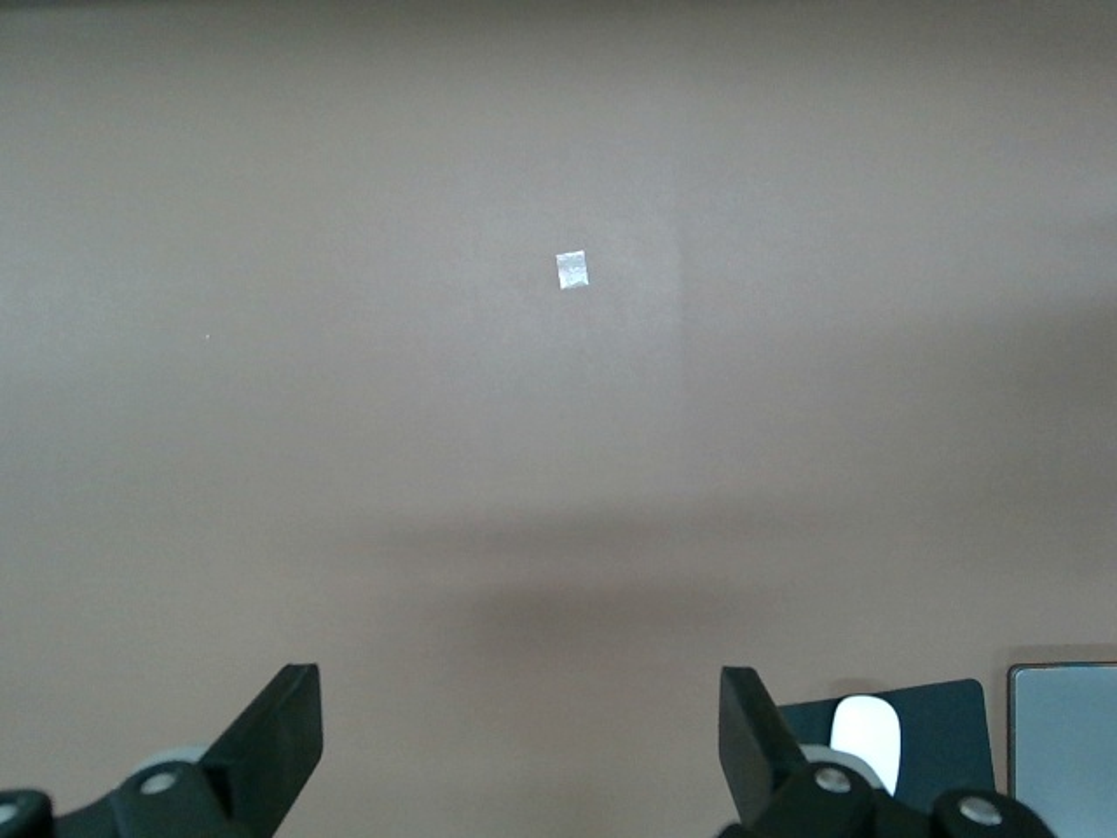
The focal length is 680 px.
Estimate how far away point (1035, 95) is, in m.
0.545
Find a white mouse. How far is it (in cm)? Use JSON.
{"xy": [866, 723], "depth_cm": 58.9}
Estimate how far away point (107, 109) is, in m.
0.575
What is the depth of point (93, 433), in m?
0.606
